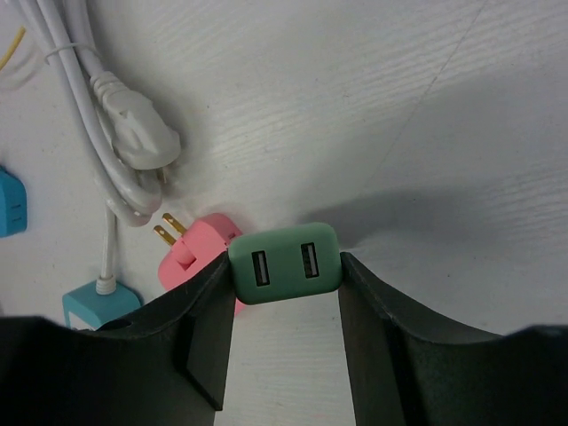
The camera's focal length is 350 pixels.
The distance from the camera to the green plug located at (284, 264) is 5.1 inches.
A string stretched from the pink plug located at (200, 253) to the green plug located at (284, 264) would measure 3.2 inches.
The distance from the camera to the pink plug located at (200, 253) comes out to 7.8 inches.
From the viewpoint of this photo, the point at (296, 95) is 6.4 inches away.
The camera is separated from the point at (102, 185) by 7.1 inches.
